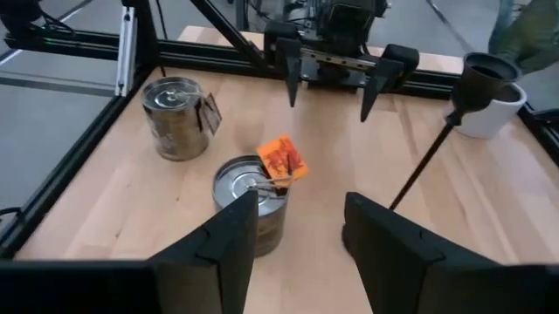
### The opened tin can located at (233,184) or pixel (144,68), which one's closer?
the opened tin can located at (233,184)

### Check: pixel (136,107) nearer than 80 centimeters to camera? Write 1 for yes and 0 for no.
1

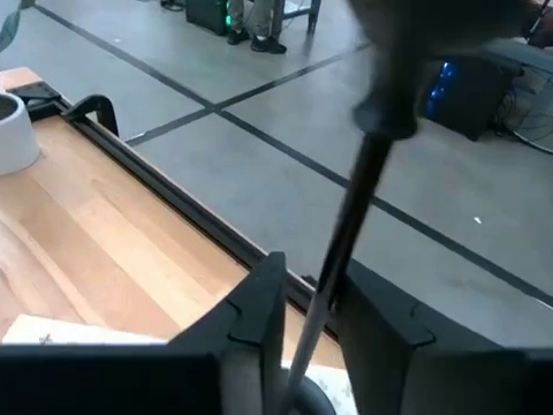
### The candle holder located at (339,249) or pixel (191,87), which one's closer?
the candle holder located at (339,249)

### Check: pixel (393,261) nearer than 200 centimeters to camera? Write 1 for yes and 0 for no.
1

